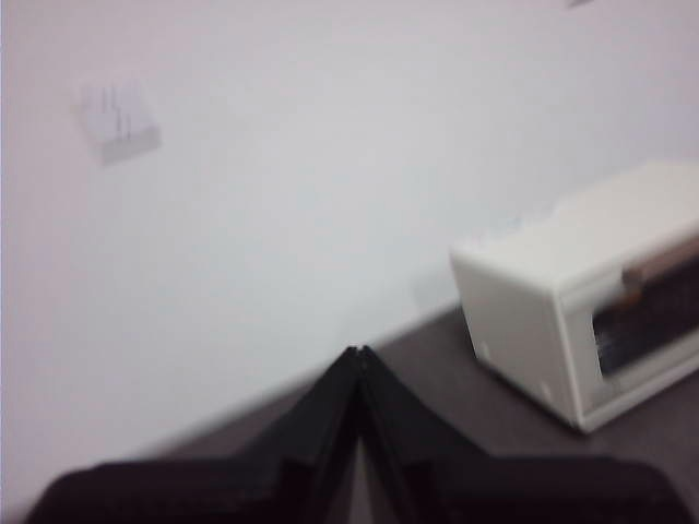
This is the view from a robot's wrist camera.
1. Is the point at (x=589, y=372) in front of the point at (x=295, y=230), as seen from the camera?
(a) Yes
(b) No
(a)
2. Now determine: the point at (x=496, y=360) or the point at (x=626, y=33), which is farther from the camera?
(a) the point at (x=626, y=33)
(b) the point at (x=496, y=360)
(a)
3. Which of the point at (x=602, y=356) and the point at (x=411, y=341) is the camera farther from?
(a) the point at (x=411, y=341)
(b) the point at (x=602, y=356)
(a)
